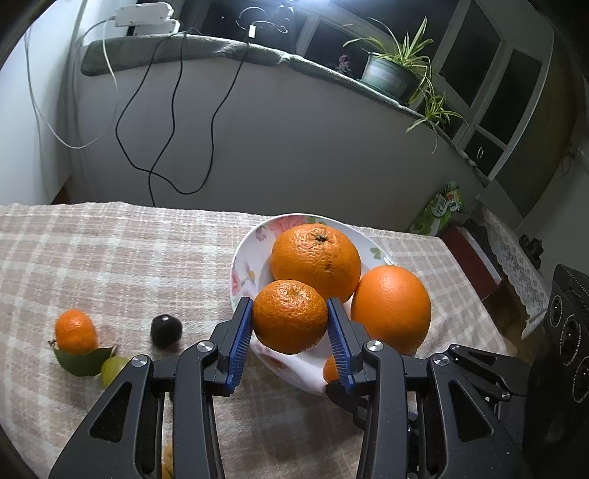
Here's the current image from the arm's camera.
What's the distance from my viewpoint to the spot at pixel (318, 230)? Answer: roughly 7.0 in
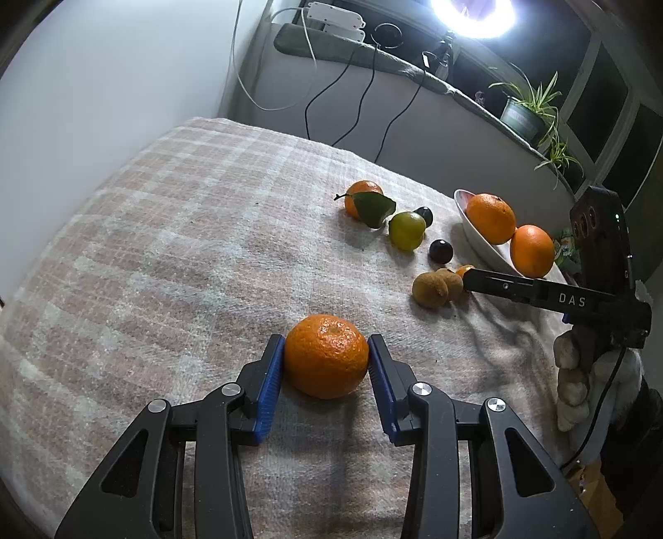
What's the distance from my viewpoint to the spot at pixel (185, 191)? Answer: roughly 7.1 in
